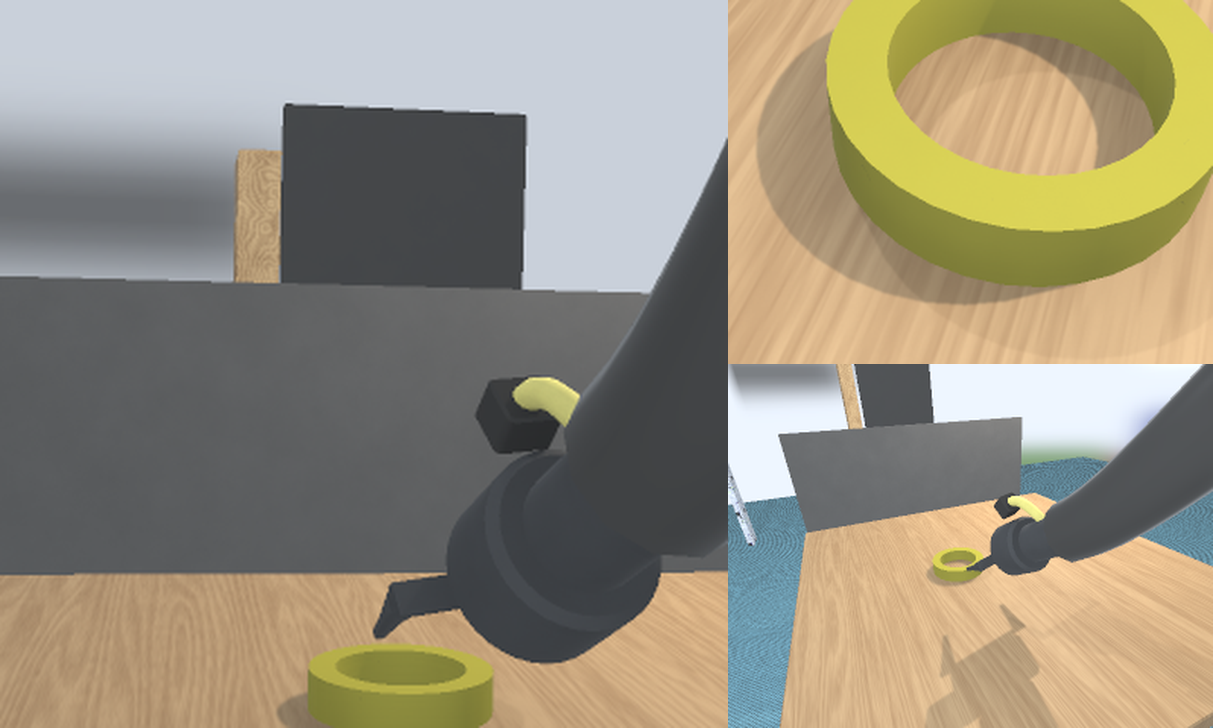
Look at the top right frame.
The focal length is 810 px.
Is the point at (776, 37) or is the point at (910, 291) the farther one from the camera?
the point at (776, 37)

How far away does the point at (780, 191) sit from the point where this was shot?
21.2 cm.

What distance separates the point at (877, 233) from the camera?
20.6 cm from the camera.

How far does the point at (886, 88) lie from the point of view of this shot?
It's roughly 20.3 cm from the lens.

Tell me how far into the scene the point at (835, 211) sits, measured from the camera.
Around 20.9 cm.

